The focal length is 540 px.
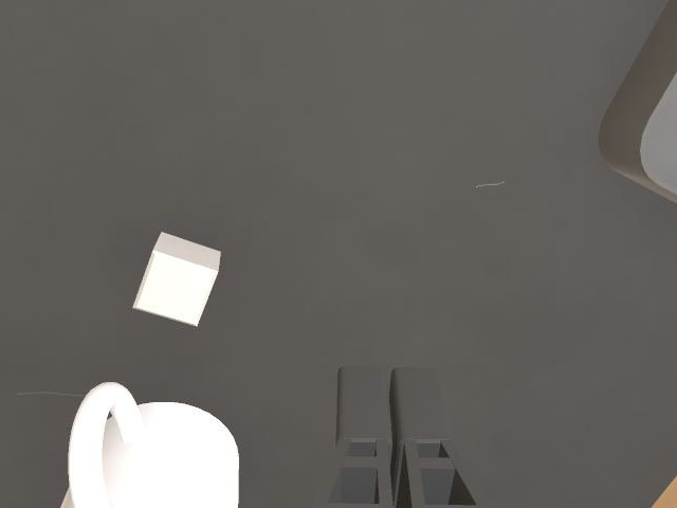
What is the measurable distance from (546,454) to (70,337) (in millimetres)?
254

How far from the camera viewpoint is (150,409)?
0.24 metres

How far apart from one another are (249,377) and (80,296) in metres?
0.08

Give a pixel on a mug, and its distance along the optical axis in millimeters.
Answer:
(148,455), 216 millimeters

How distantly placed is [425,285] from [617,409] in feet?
0.47

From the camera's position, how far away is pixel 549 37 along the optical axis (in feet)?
0.72

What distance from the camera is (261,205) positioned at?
225 mm

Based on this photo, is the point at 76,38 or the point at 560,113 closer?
the point at 76,38

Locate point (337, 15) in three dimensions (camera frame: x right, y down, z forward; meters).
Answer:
(0.000, -0.091, 0.204)

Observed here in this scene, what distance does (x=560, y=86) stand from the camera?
0.746 ft

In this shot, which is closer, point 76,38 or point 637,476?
point 76,38

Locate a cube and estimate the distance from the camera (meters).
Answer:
[178,279], 0.204 meters

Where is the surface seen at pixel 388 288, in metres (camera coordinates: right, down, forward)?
(0.023, 0.016, 0.247)

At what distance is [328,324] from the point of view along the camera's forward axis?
0.816 feet

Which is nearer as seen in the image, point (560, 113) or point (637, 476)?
point (560, 113)

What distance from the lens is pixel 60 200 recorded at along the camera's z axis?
211 millimetres

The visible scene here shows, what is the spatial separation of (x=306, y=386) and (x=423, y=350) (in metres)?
0.06

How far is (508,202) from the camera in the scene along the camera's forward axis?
242 millimetres

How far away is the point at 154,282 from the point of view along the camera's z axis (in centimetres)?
20.3
